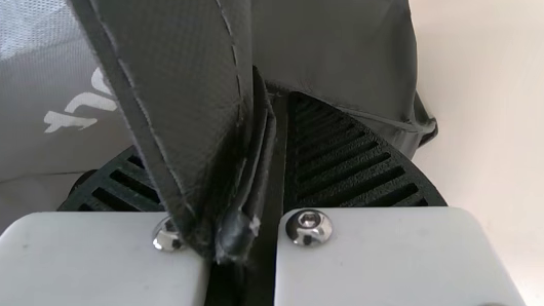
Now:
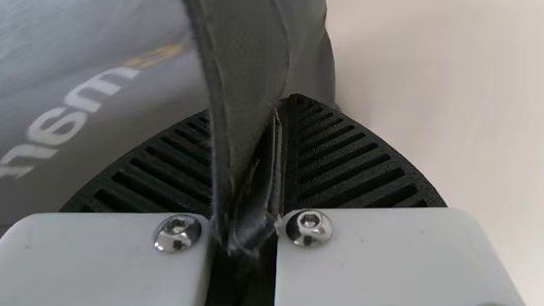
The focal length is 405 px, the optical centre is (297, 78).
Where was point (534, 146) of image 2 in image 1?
out of view
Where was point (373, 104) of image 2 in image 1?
[446, 67]
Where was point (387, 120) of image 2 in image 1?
[462, 85]
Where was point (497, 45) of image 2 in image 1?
out of view
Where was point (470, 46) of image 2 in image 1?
out of view
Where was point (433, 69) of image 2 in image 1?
[518, 31]
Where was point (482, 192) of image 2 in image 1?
out of view
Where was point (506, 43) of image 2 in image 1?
out of view
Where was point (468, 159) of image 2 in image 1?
out of view
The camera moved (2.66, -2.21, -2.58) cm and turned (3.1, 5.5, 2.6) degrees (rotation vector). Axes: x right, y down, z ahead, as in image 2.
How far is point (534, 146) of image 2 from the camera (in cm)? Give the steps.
In image 1: out of view, so can't triangulate
Depth by eye ≈ 37.8 cm
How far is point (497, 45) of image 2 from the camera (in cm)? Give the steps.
In image 1: out of view, so can't triangulate
Depth by eye ≈ 41.8 cm
